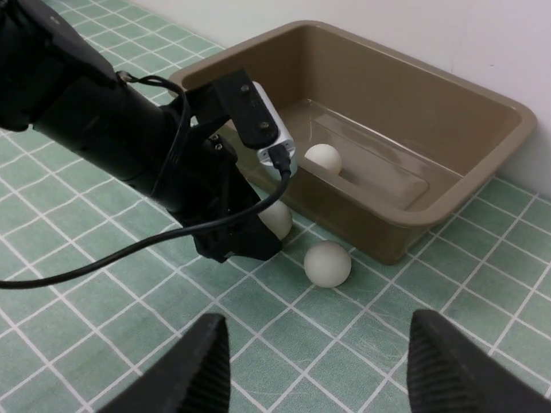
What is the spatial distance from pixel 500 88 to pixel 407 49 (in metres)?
0.11

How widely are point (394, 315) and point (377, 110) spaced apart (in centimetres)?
27.0

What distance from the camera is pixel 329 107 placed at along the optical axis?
64.7cm

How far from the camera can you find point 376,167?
566 millimetres

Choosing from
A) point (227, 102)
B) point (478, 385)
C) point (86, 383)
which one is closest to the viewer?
point (478, 385)

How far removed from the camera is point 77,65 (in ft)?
0.91

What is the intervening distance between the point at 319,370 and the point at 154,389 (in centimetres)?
32.0

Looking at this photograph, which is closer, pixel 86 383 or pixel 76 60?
pixel 76 60

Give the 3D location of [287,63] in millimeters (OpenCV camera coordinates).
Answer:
(14, -170, 625)

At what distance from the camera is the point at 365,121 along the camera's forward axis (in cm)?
62.0

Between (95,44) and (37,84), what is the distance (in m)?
0.54

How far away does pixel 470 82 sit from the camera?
1.725 ft

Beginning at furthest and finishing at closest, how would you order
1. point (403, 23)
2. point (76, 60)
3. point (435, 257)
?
point (403, 23) > point (435, 257) > point (76, 60)

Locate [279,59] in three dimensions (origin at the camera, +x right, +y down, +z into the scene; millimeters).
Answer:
(5, -172, 615)

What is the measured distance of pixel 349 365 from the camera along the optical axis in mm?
390

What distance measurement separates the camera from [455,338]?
0.10 m

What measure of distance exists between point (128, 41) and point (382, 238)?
530 millimetres

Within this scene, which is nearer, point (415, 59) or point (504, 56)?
point (504, 56)

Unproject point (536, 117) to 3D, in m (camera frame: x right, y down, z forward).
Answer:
(0.259, -0.089, 0.507)

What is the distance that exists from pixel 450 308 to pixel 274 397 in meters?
0.17

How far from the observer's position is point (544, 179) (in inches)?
21.05

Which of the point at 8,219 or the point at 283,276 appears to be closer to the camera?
the point at 283,276

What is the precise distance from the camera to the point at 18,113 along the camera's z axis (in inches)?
10.79
